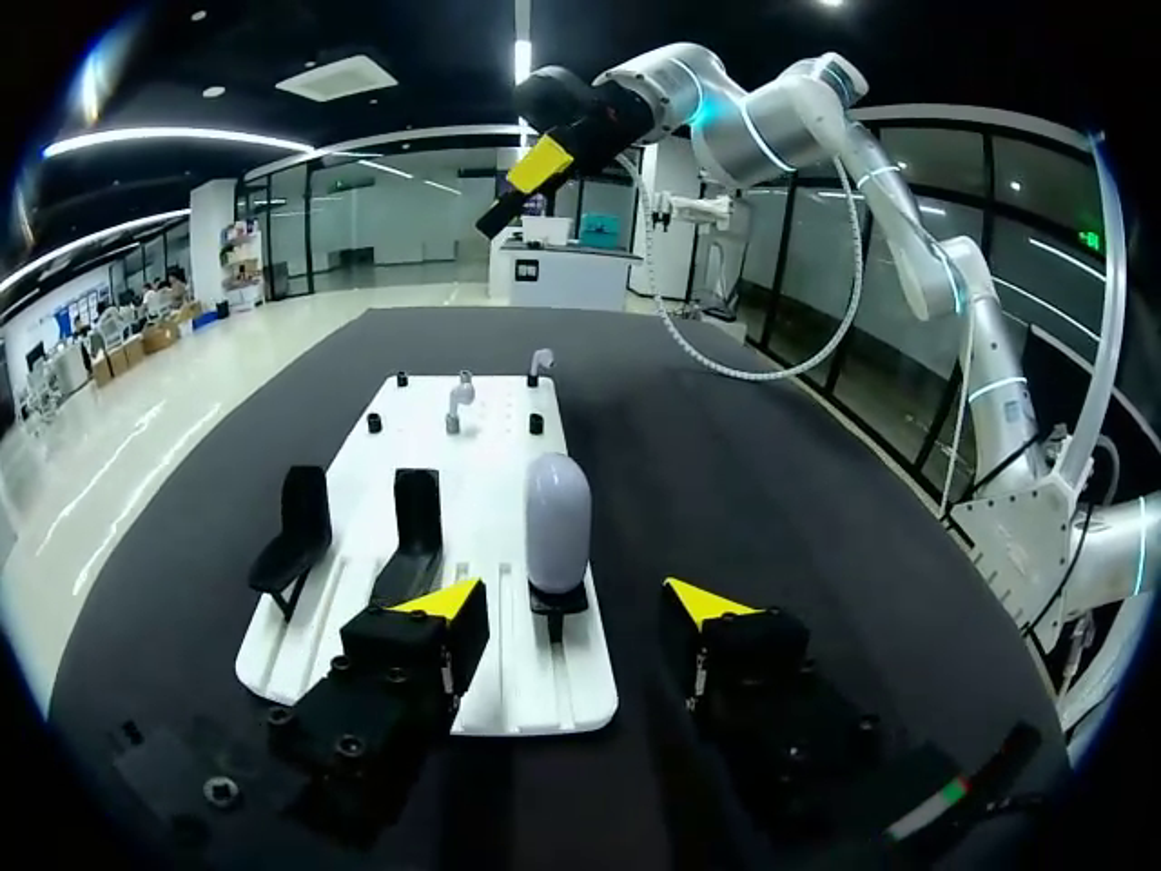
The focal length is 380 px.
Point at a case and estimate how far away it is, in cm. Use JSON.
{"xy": [557, 518], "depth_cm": 11.9}
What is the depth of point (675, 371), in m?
0.432
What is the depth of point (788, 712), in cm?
5.3
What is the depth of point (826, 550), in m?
0.194
